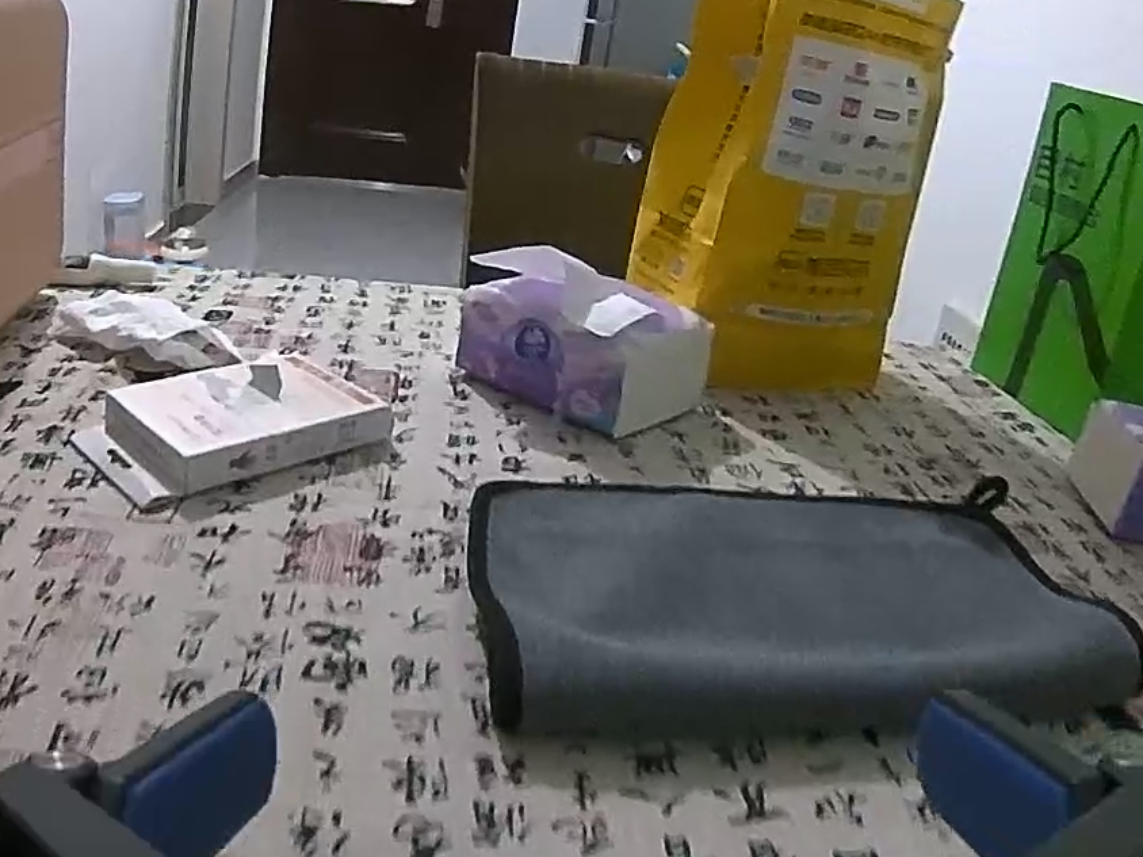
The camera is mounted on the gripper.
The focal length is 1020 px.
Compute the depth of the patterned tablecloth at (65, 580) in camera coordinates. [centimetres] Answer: 37.6
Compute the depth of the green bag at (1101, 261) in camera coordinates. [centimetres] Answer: 70.1
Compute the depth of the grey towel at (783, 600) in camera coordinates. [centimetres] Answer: 42.5
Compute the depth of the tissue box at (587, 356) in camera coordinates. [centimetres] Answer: 57.8
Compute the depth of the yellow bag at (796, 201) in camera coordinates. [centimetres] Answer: 62.5
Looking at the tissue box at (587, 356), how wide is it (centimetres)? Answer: 9.0
